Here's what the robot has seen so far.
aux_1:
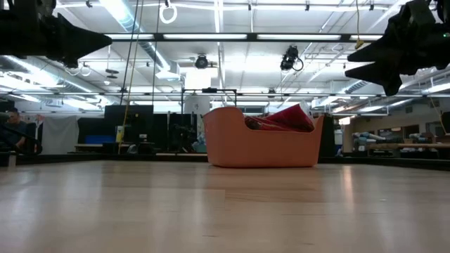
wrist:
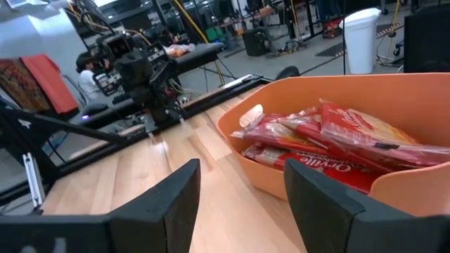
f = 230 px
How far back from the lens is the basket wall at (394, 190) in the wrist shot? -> 18.1 cm
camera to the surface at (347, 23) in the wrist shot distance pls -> 250.5 cm
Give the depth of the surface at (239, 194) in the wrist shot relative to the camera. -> 38.6 cm
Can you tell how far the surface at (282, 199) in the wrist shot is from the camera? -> 34.2 cm
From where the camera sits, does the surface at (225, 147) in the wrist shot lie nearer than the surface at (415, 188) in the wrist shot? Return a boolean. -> false
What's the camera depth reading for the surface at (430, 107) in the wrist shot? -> 26.4 cm
